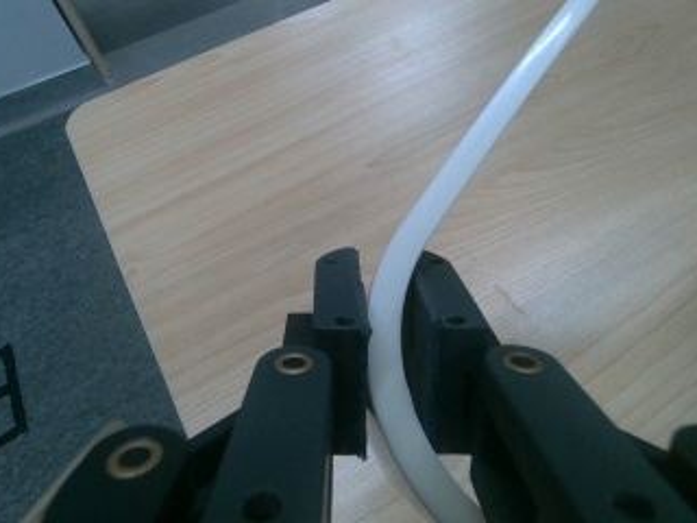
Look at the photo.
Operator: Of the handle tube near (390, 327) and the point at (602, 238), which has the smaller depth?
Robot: The handle tube near (390, 327).
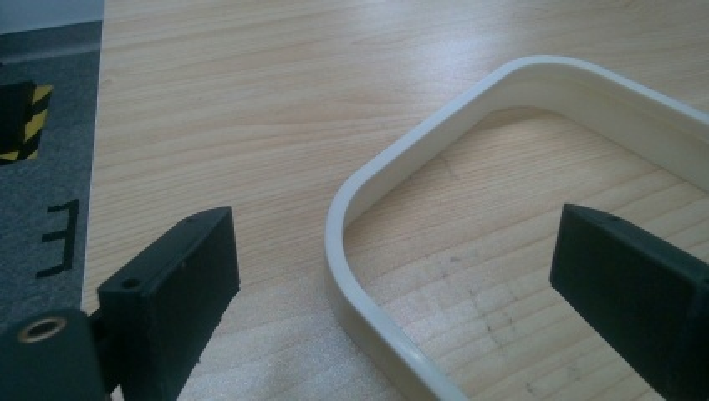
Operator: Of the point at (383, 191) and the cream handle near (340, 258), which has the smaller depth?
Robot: The cream handle near (340, 258).
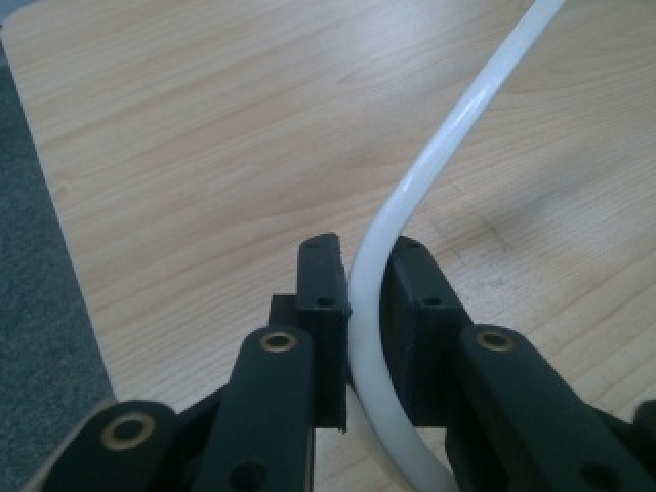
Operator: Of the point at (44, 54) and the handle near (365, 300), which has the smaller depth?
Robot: The handle near (365, 300).
